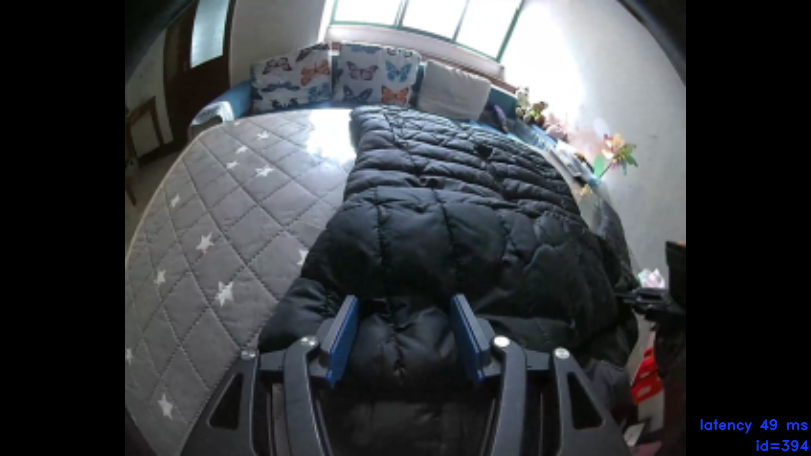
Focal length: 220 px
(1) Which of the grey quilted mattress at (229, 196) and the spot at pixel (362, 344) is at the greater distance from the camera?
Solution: Farther: the grey quilted mattress at (229, 196)
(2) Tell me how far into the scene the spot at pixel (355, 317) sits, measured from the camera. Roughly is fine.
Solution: Depth: 10 cm.
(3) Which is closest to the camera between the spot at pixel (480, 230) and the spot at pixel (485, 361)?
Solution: The spot at pixel (485, 361) sits closer.
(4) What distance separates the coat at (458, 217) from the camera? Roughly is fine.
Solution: It's about 14 cm away.
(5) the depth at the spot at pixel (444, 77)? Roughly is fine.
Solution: Estimated at 132 cm.
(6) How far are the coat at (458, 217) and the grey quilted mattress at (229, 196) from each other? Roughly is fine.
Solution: Best guess: 24 cm.
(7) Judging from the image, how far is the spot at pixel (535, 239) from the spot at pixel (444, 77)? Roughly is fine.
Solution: About 179 cm.
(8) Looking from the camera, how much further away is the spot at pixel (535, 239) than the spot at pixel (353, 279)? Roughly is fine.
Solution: Estimated 4 cm.
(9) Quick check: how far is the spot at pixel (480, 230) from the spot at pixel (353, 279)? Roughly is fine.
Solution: Just about 9 cm.
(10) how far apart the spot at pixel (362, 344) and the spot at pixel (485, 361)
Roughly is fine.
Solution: About 6 cm apart.
